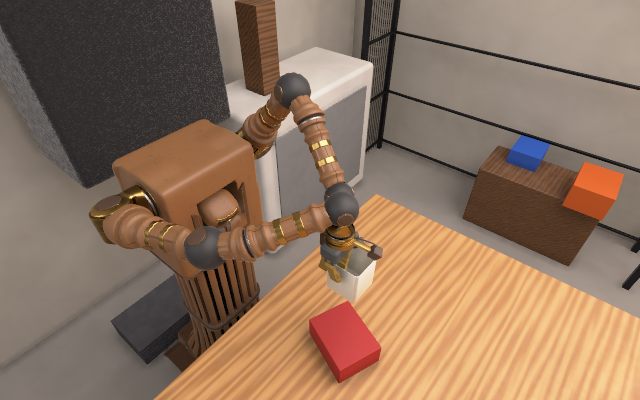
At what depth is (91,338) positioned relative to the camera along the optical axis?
2.013 metres

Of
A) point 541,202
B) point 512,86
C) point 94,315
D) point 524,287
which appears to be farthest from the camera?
point 512,86

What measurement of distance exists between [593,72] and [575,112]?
253 millimetres

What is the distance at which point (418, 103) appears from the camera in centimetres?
302.1

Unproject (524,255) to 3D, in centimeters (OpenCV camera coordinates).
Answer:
(132.1, 35.8, 245.8)

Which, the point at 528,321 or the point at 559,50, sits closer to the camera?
the point at 528,321

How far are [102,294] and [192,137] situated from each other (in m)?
1.556

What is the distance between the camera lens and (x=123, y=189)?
109.1cm

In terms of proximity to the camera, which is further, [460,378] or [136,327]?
[136,327]

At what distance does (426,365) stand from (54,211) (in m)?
1.740

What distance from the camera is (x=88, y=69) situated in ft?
4.172

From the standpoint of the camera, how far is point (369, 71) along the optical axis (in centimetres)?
242.8

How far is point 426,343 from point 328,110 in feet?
4.746

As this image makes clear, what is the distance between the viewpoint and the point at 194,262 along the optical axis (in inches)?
30.62

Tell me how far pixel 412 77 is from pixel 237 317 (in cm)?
225.4

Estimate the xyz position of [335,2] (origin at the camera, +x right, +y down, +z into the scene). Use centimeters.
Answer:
(11.1, -141.9, 273.5)

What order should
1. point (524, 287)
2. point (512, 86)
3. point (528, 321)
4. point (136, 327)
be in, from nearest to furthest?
point (528, 321) → point (524, 287) → point (136, 327) → point (512, 86)

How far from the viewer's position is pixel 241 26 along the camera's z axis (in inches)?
74.55

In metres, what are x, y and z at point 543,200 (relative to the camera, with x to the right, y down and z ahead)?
(1.329, 0.003, 2.263)

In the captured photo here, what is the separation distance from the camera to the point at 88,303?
2.136m

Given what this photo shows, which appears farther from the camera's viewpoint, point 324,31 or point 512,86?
point 324,31

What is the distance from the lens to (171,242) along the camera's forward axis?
2.695 ft

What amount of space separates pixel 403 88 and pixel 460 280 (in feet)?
6.746
